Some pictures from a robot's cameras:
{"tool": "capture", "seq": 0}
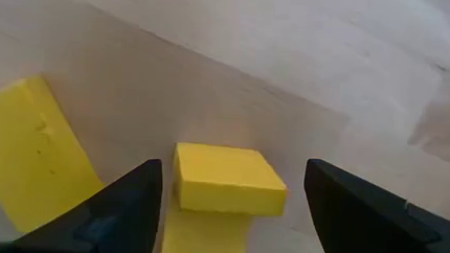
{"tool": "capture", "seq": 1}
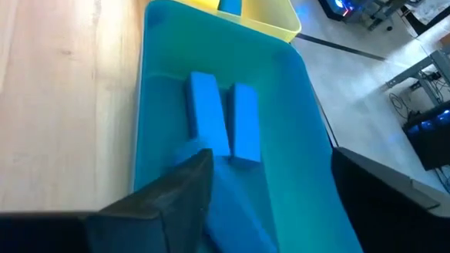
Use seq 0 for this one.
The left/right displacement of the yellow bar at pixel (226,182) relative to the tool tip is 0.5 cm left.
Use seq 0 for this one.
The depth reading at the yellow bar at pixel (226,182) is 9.2 cm.
